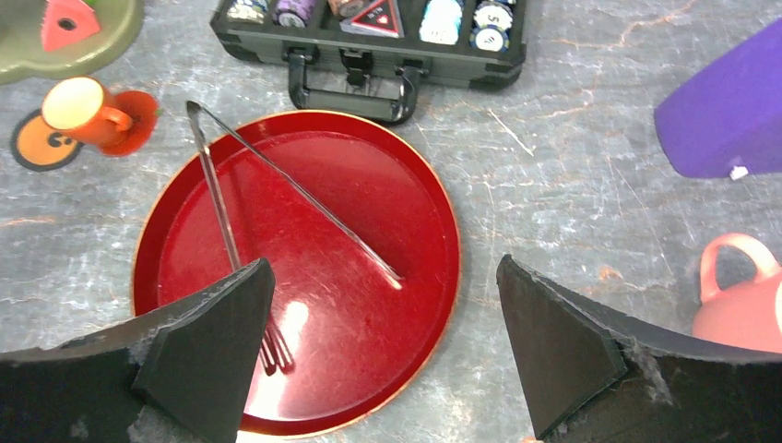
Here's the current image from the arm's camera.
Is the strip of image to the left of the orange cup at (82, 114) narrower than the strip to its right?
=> Yes.
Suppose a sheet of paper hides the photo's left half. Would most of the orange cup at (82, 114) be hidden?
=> Yes.
